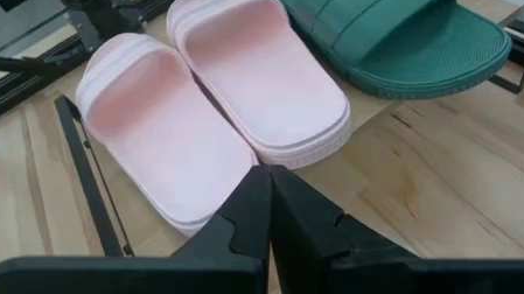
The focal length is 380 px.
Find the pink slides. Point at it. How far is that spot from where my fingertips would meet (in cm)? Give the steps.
Where the fingertips would meet: pixel (268, 178), depth ≈ 10.9 cm
Pink slides: pixel (260, 77), depth ≈ 30.1 cm
Forward = object depth - fingertip depth = 30.1 - 10.9 = 19.2 cm
Right of the fingertips ≈ 1.3 cm
Down from the fingertips ≈ -4.7 cm
Total distance = √(forward² + right² + down²) = √(19.2² + 1.3² + (-4.7)²) = 19.8 cm
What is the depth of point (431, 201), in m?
0.372
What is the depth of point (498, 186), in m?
0.361
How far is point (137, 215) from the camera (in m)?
0.289
